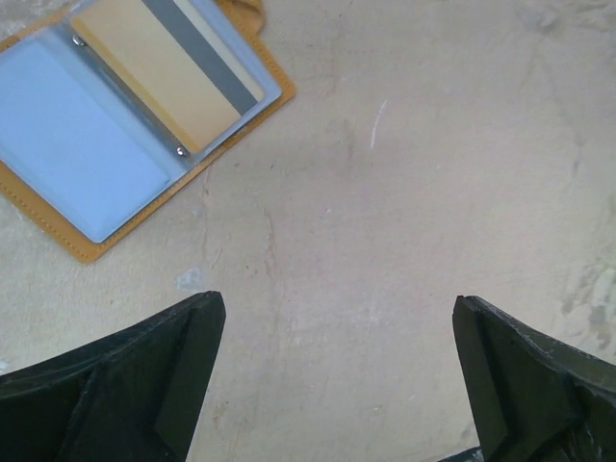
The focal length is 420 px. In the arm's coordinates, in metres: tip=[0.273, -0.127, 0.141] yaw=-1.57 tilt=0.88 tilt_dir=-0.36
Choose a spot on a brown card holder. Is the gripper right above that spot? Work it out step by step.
Brown card holder: at (45, 218)
Going straight down, the gripper lands at: (266, 263)
Error right in the image ≈ -0.116 m
Error up in the image ≈ 0.028 m
Image right, in the arm's axes = (cos(yaw), sin(yaw)) = (cos(-1.57), sin(-1.57)) = (0.001, -1.000)
Image up, in the arm's axes = (-sin(yaw), cos(yaw)) = (1.000, 0.001)
Move = error right * image right + error up * image up = -0.116 * (0.001, -1.000) + 0.028 * (1.000, 0.001) = (0.028, 0.116) m
Target = tip + move = (0.273, -0.127) + (0.028, 0.116) = (0.301, -0.011) m
Length of the move = sqrt(0.028^2 + 0.116^2) = 0.119 m
Lined up (within 0.02 m)? 0.119 >= 0.02, so no
